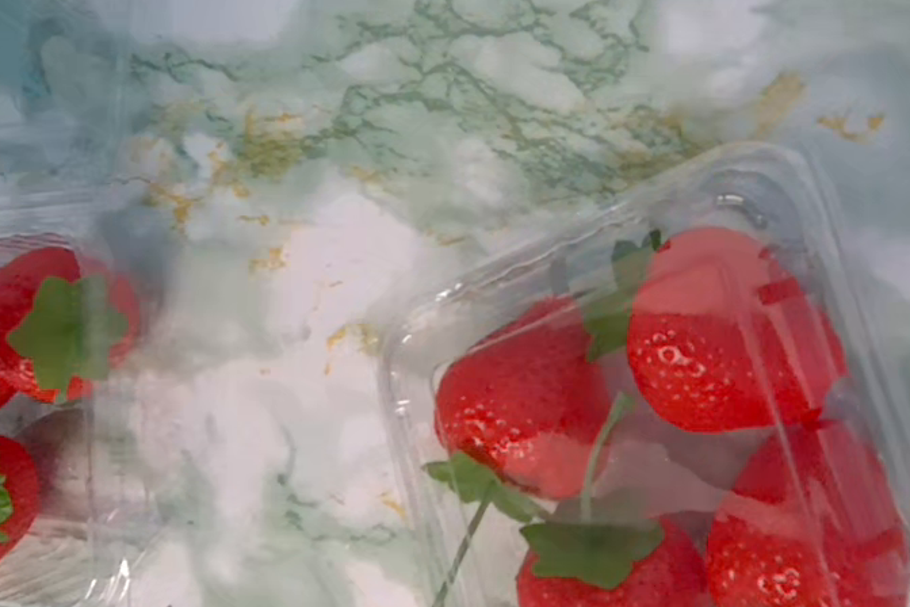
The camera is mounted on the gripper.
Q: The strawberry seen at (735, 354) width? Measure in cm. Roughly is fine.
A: About 4 centimetres
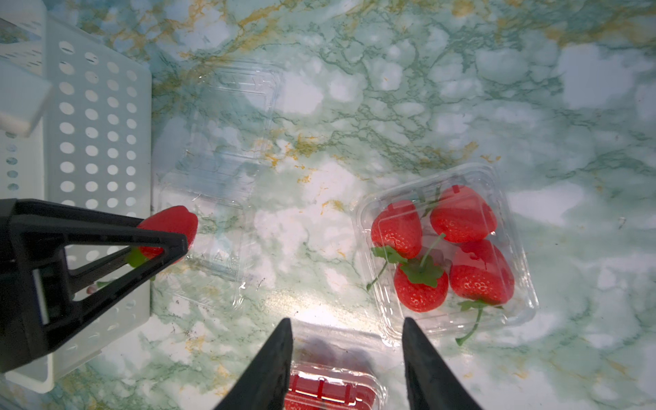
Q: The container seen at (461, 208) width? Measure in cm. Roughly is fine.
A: About 12 centimetres
